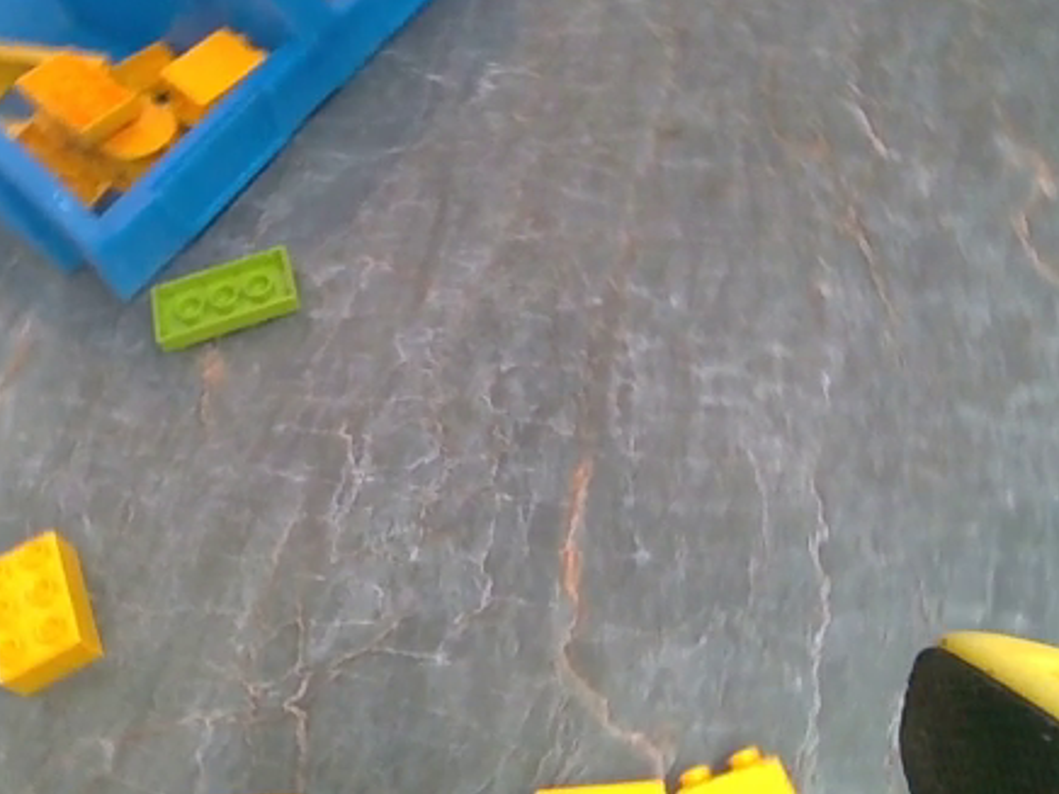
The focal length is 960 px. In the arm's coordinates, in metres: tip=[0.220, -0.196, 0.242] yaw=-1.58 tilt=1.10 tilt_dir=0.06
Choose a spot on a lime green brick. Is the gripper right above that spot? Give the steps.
Lime green brick: pixel (224, 299)
Spot straight below the gripper: below the image
Error right in the image ~ -0.135 m
Error up in the image ~ 0.237 m
Image right, in the arm's axes = (cos(yaw), sin(yaw)) = (cos(-1.58), sin(-1.58)) = (-0.009, -1.000)
Image up, in the arm's axes = (-sin(yaw), cos(yaw)) = (1.000, -0.009)
Move = error right * image right + error up * image up = -0.135 * (-0.009, -1.000) + 0.237 * (1.000, -0.009) = (0.238, 0.133) m
Goal = tip + move = (0.220, -0.196) + (0.238, 0.133) = (0.458, -0.063) m
Length of the move = sqrt(0.238**2 + 0.133**2) = 0.273 m
Lined up (within 0.02 m)? 0.273 >= 0.02, so no
